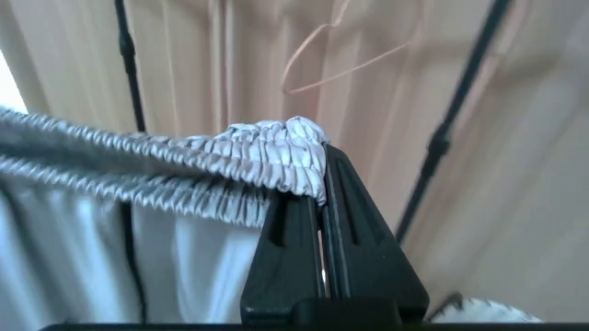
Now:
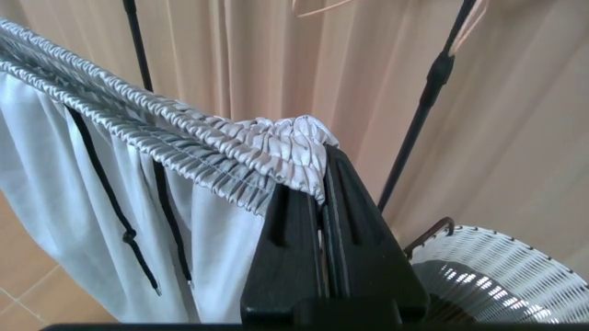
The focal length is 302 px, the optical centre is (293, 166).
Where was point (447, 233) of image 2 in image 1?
[457, 310]
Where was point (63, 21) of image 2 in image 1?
[70, 78]
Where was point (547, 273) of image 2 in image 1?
out of view
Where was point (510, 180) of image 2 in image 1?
[518, 244]
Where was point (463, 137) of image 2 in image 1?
[466, 199]
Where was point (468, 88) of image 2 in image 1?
[469, 151]
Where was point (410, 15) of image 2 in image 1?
[407, 81]
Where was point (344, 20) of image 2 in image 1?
[342, 84]
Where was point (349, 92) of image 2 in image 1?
[348, 152]
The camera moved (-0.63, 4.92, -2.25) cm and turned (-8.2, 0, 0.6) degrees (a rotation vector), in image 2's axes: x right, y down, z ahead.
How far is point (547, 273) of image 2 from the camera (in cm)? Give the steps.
Match in image 1: out of view, so can't triangulate
Estimated depth ≈ 67.2 cm
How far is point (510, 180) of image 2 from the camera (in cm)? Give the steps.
Match in image 1: (518, 244)
Lens distortion: small
Corrected for the turn = (518, 244) rotated by (8.2, 0, -0.6) degrees = (513, 197)
Disparity in y = 197 − 180 = 17 px
Pixels from centre = 197 − 166 = 31 px
Depth = (focal length × move down − pixels from centre × move ahead) / disparity = (302 × 4.92 − 31 × (-2.25)) / 17 = (1485.84 − (-69.75)) / 17 = 1555.59 / 17 = 91.5 cm
